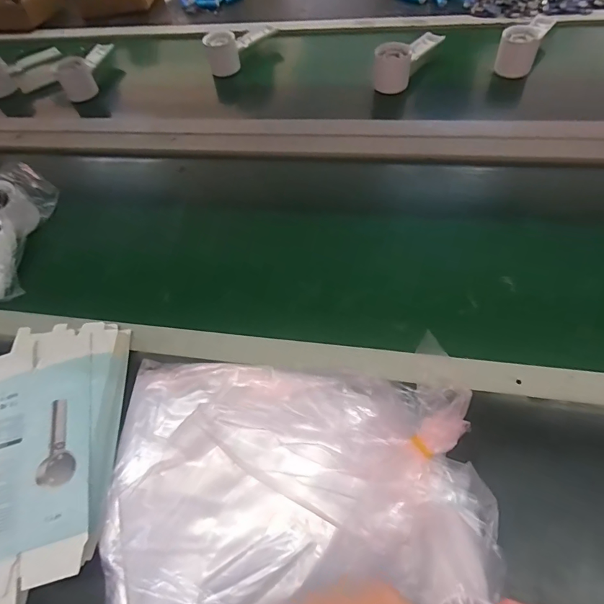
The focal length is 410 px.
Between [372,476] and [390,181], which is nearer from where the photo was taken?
[372,476]

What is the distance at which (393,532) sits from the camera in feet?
1.02

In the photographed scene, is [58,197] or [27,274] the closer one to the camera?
[27,274]

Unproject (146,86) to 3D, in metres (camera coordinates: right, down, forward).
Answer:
(-0.395, -0.547, 1.046)

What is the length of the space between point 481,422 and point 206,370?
0.26m

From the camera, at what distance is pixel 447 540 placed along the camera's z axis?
30.5 centimetres

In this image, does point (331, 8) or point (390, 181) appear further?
point (331, 8)

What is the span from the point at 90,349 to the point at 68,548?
0.18 metres

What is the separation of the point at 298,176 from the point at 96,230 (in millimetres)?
281

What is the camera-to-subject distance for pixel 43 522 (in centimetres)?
34.2

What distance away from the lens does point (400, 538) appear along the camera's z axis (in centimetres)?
31.0

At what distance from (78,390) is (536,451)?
424 mm

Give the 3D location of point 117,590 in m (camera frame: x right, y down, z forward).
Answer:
(-0.140, 0.219, 0.312)

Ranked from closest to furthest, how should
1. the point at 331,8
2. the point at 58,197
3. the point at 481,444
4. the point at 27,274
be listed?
the point at 481,444
the point at 27,274
the point at 58,197
the point at 331,8

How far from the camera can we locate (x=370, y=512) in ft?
1.04

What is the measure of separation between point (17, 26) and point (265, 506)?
1.23 metres

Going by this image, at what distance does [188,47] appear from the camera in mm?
1041

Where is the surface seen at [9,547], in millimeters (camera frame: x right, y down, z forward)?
(-237, 199, 333)

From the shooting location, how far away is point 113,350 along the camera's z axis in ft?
1.38

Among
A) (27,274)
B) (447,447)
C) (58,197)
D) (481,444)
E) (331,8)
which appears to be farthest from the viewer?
(331,8)

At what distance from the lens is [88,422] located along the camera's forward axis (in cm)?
38.5

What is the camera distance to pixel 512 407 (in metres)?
0.38

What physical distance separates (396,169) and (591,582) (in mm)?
456
